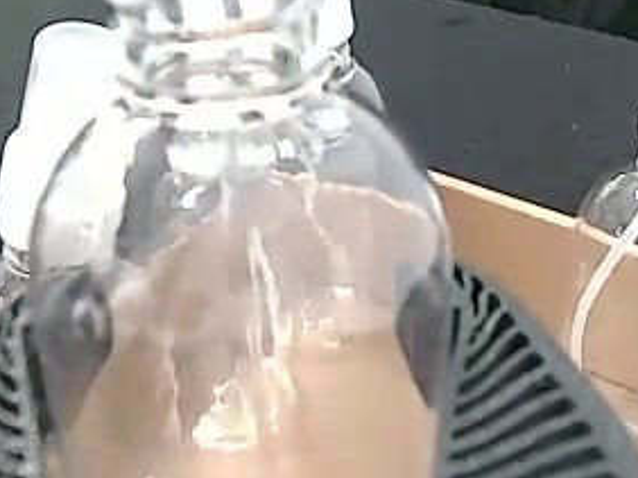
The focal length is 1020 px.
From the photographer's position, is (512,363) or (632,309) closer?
(512,363)

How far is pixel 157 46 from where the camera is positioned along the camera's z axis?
96mm

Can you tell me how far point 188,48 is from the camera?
0.095 meters

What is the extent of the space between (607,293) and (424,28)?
0.209 metres

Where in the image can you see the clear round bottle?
(240, 368)

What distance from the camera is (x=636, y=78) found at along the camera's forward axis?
407 millimetres

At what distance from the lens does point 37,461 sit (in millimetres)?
100

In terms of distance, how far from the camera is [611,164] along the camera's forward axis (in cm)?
36.9

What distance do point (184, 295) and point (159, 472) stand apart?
20mm

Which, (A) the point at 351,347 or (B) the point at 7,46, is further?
(B) the point at 7,46

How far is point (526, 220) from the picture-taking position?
29.4cm

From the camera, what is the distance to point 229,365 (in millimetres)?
108

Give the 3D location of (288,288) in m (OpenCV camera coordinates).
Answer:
(-0.003, 0.005, 0.106)

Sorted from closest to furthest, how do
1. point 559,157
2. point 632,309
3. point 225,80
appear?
1. point 225,80
2. point 632,309
3. point 559,157

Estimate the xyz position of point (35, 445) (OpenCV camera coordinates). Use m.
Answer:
(-0.027, 0.020, 0.102)

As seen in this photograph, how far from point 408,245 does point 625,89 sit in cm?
31.8

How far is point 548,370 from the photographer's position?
0.105m

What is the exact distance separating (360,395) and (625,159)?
0.284m
